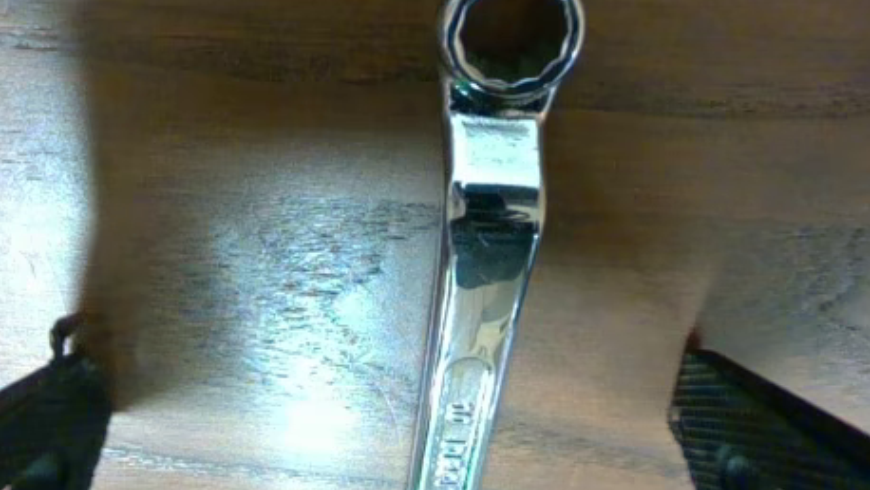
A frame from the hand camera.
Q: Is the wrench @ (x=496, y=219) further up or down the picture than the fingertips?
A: up
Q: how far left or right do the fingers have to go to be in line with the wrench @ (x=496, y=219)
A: right: 1.3cm
